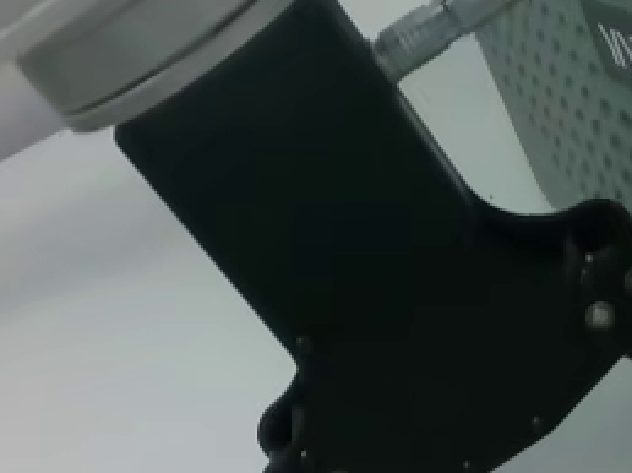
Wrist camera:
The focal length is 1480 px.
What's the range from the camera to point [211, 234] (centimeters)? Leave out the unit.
26.1
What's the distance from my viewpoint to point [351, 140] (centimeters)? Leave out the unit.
25.3
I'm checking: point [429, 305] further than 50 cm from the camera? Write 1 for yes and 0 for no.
0
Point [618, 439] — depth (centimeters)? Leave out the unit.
36.9
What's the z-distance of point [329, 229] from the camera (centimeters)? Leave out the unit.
26.1
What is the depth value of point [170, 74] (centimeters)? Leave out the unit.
23.6
